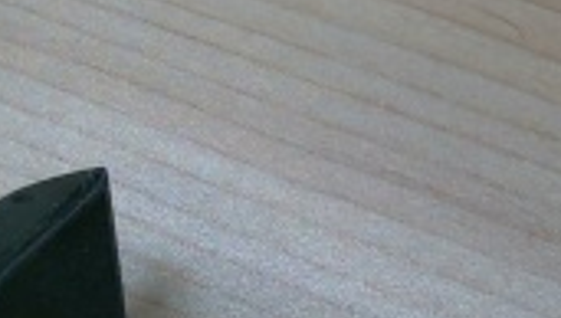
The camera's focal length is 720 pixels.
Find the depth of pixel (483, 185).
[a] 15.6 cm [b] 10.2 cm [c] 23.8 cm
[b] 10.2 cm
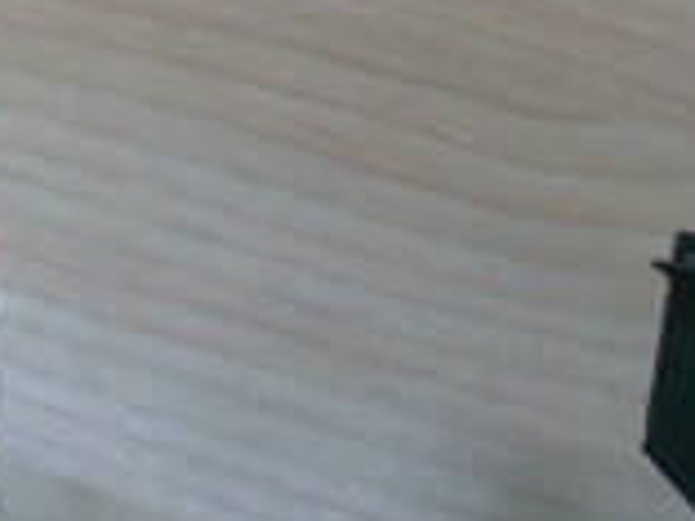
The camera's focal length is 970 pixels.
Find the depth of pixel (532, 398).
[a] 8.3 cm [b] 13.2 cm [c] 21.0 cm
[b] 13.2 cm
